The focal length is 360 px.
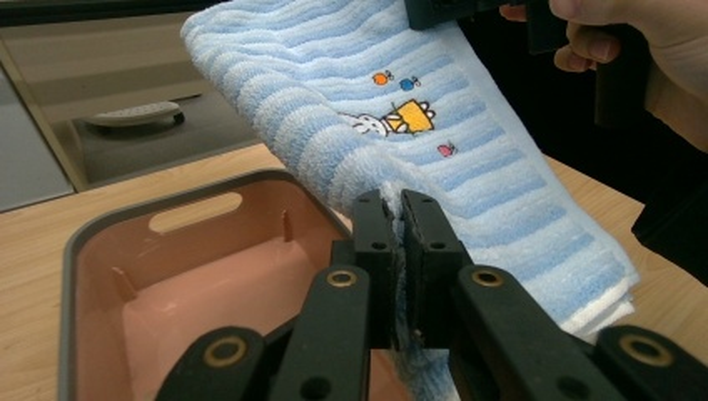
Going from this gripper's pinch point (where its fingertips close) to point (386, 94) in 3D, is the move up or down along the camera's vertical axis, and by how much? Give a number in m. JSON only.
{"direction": "up", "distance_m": 0.069}

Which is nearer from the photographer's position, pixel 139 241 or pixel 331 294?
pixel 331 294

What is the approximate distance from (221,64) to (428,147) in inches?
4.44

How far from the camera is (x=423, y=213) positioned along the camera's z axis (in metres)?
0.095

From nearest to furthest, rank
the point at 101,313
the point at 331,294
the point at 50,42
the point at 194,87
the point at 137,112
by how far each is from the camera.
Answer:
1. the point at 331,294
2. the point at 101,313
3. the point at 50,42
4. the point at 194,87
5. the point at 137,112

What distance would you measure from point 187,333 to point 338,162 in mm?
257

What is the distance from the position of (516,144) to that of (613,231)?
1.068 feet

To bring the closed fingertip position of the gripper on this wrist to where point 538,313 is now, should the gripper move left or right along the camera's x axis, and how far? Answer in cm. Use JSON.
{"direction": "right", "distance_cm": 2.1}

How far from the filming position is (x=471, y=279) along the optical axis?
0.070m

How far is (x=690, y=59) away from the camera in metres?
0.148

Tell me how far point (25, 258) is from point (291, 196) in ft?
0.932

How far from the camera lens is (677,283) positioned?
37.0 cm

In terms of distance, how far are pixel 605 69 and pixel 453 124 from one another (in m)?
0.088

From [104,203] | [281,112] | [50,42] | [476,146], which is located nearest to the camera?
[281,112]

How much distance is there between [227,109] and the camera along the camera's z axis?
1.956 metres

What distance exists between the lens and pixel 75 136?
1571 mm

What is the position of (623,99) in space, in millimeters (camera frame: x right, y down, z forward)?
(153, -58, 204)

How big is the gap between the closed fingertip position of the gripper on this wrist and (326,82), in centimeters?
12.2

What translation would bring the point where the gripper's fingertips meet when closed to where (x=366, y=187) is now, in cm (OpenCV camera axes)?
(-0.5, -1.2, 1.0)

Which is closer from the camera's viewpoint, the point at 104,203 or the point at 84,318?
the point at 84,318

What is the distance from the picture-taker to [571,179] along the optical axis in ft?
1.686

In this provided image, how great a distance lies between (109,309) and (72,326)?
81 mm

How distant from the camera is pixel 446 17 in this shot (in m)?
0.215

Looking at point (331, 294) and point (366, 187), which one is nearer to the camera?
point (331, 294)

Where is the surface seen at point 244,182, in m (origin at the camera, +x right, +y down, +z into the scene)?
(-0.105, -0.017, 0.346)

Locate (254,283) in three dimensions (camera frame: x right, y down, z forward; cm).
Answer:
(-9.7, 8.0, 35.2)

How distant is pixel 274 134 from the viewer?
0.154 meters
